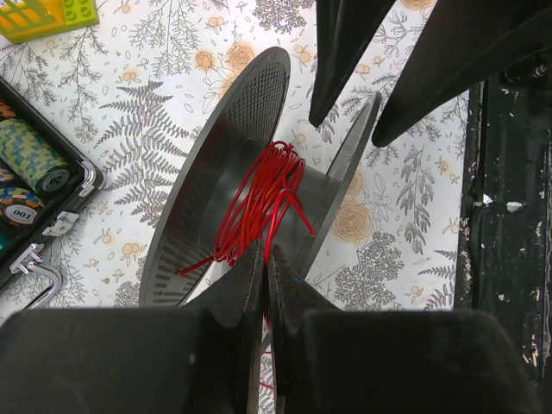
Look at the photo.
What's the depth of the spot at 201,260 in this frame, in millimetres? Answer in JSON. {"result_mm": 222}
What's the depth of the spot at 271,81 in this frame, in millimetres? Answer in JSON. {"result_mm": 205}
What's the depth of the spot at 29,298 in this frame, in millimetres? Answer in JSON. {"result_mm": 331}
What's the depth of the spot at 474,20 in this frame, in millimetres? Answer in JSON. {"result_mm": 126}
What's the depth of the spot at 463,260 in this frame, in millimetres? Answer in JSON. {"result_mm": 333}
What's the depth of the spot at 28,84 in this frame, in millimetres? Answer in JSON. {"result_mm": 357}
